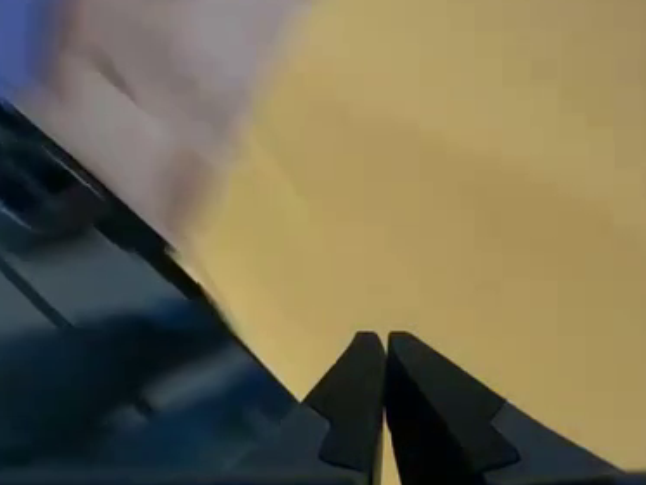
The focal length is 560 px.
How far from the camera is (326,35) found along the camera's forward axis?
20.7 centimetres

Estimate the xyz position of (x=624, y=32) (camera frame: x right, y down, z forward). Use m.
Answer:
(0.084, -0.058, 0.155)

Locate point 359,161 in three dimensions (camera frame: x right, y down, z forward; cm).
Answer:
(1.4, -3.0, 21.4)

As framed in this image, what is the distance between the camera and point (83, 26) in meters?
0.28

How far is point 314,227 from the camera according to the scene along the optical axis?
0.23m

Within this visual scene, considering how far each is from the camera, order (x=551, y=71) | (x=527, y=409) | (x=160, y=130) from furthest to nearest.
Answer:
1. (x=160, y=130)
2. (x=527, y=409)
3. (x=551, y=71)

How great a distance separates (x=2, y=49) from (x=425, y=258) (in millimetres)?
270

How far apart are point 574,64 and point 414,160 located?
0.06 m

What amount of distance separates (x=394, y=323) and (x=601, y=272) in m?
0.08

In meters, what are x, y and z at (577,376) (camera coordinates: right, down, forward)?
(0.088, 0.046, 0.190)

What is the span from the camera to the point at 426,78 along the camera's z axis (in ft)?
0.62

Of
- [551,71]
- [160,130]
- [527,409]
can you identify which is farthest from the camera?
[160,130]

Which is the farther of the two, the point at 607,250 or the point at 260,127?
the point at 260,127

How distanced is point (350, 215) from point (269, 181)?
0.04 meters

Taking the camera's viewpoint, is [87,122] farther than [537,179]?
Yes

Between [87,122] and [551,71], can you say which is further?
[87,122]

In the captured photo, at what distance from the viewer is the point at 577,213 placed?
0.17 meters

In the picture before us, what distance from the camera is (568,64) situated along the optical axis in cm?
16.5

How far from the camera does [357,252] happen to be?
0.23 m

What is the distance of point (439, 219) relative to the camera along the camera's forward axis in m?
0.20

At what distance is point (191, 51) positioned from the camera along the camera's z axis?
0.809 ft

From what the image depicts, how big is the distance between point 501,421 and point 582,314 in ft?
0.43

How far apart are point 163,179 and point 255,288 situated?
0.07 m
